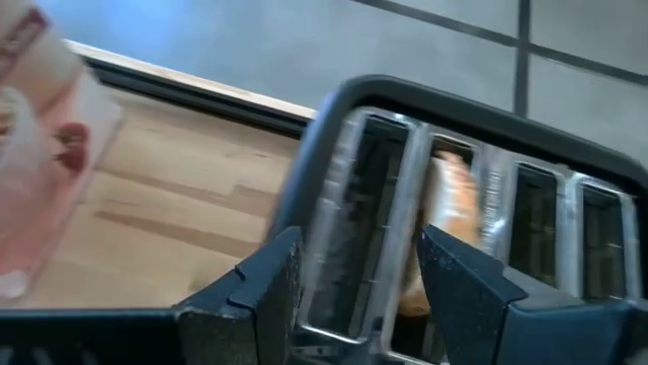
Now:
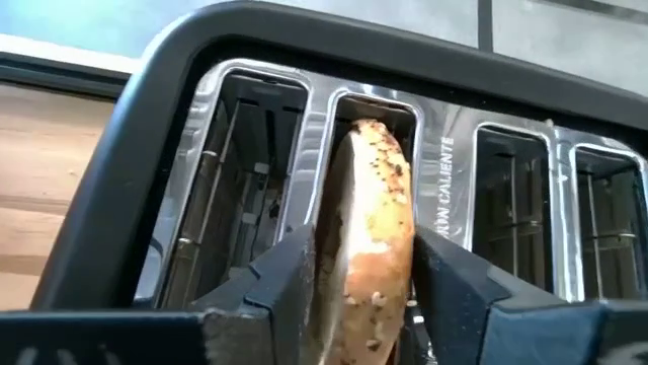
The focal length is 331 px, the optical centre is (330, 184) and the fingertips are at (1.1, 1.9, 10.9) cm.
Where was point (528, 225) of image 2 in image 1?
[543, 233]
